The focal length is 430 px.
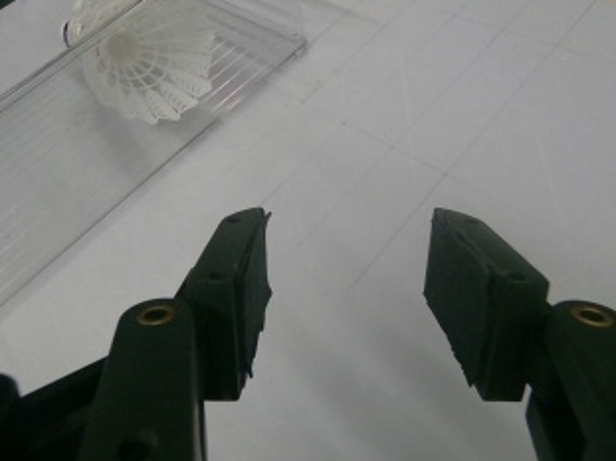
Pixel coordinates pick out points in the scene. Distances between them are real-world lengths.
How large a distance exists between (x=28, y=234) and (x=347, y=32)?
0.699 feet

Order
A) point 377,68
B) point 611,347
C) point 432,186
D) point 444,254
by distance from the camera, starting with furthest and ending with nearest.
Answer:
1. point 377,68
2. point 432,186
3. point 444,254
4. point 611,347

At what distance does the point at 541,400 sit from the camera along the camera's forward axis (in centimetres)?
7.0

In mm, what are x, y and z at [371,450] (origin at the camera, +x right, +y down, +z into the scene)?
(22, 75, 145)

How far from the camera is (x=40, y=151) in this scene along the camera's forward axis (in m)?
0.256

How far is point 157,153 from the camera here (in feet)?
0.778

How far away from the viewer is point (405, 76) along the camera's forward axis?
0.770 feet

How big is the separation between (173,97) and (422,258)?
0.152 m

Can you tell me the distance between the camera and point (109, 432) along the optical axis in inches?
2.01

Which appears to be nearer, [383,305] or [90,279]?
[383,305]

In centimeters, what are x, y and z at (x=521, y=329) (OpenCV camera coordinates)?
(3.8, 1.7, 7.5)

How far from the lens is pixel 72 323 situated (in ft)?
0.632

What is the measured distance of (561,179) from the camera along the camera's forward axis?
0.184 m

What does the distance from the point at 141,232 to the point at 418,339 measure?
0.457 ft

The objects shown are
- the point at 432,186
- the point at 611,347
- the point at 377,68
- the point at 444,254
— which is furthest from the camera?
the point at 377,68

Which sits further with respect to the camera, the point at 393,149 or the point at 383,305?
the point at 393,149

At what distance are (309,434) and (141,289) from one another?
0.099 metres

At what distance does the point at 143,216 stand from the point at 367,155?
0.116 meters

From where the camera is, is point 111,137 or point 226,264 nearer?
point 226,264

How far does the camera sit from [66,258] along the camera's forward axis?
21.3 centimetres

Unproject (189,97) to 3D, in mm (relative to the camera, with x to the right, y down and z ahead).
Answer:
(-62, -70, 227)

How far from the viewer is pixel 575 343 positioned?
0.063 meters

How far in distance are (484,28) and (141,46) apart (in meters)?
0.193
